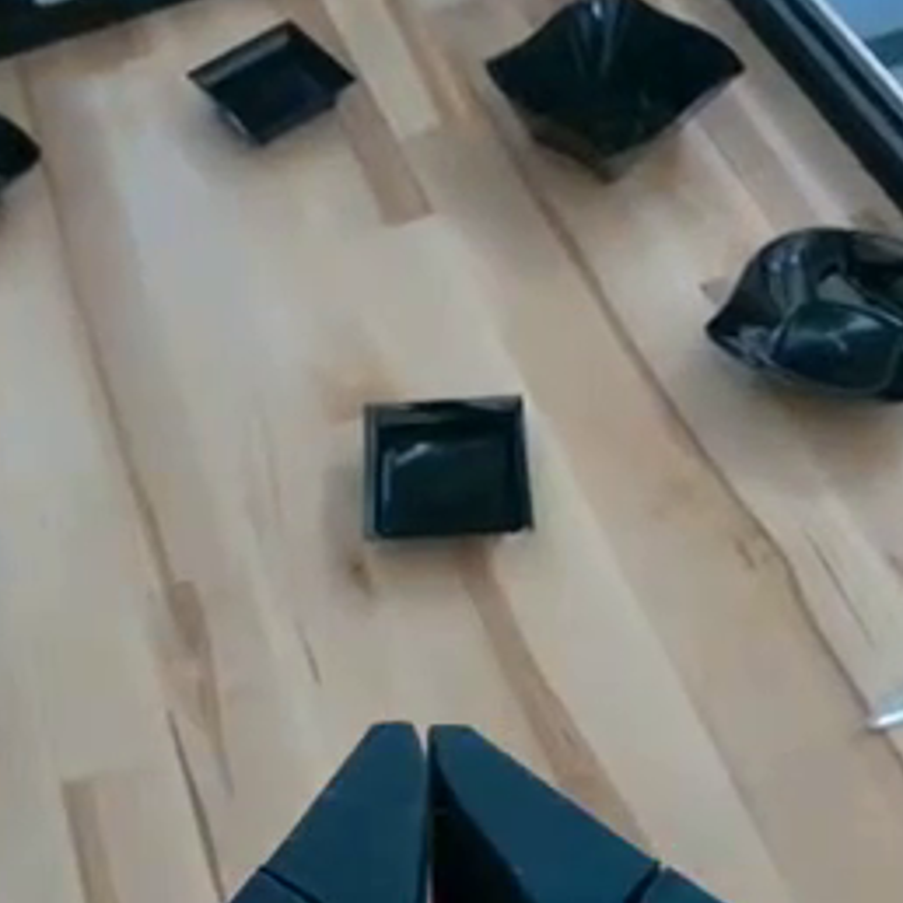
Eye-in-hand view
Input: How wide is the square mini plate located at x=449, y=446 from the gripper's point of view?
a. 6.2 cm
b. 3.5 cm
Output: a
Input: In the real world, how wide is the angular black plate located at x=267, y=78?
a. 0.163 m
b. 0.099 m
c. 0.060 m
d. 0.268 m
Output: c
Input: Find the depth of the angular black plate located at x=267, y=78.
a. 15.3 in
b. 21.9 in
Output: b
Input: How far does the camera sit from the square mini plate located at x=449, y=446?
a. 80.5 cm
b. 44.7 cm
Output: b
